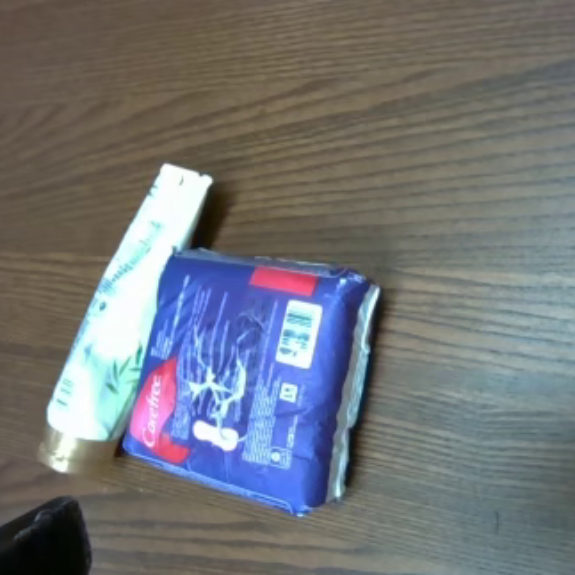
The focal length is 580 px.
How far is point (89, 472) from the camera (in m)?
0.382
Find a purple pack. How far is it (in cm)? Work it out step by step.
Pixel: (255, 364)
Opposite edges: (228, 490), (273, 261)
Span in the image = √((273 − 228)² + (490 − 261)²) = 233 px
Real span ≈ 12.5 cm
Distance from the camera = focal length × real span / span in the image = 580 × 12.5 / 233 = 31.1 cm
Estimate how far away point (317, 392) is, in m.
0.294
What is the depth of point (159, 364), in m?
0.325
